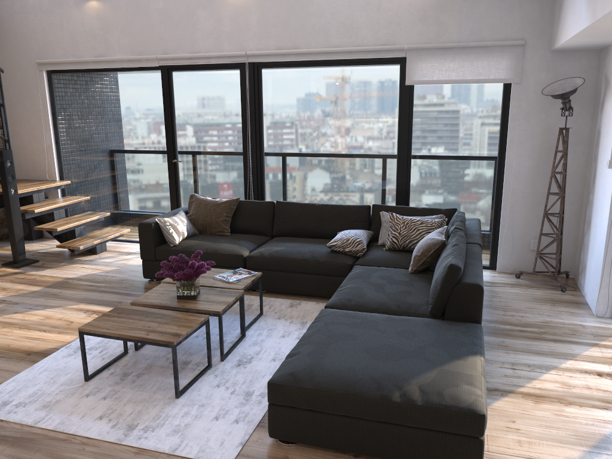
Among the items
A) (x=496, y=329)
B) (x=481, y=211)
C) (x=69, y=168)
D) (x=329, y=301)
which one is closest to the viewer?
(x=329, y=301)

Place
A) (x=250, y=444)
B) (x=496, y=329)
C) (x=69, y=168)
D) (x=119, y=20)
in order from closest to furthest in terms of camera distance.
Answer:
(x=250, y=444), (x=496, y=329), (x=119, y=20), (x=69, y=168)

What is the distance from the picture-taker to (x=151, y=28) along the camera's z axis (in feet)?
18.7

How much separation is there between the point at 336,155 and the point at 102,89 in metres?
2.87

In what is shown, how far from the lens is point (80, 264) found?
18.4 ft

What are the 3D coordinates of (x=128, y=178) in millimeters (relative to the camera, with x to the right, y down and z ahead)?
(-2117, -698, 6309)

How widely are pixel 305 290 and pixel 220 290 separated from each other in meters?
1.01

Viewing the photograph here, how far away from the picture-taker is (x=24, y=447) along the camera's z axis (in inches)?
102

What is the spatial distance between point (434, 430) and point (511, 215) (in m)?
3.25

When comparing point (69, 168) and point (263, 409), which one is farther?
point (69, 168)

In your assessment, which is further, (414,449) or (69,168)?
(69,168)

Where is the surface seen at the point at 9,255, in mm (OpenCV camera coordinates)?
(-3339, 201, 5975)

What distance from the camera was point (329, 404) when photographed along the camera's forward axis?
2.43m

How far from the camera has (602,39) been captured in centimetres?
377

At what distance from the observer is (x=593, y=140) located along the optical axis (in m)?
4.57

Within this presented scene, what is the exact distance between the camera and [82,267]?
550 centimetres

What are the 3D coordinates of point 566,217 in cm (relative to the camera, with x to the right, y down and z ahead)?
(242, -19, 493)

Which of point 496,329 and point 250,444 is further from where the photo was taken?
point 496,329

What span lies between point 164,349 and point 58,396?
746 mm

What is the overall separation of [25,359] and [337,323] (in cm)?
210

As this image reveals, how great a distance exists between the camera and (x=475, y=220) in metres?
4.82

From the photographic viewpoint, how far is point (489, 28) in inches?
187

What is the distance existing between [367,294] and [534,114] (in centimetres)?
257
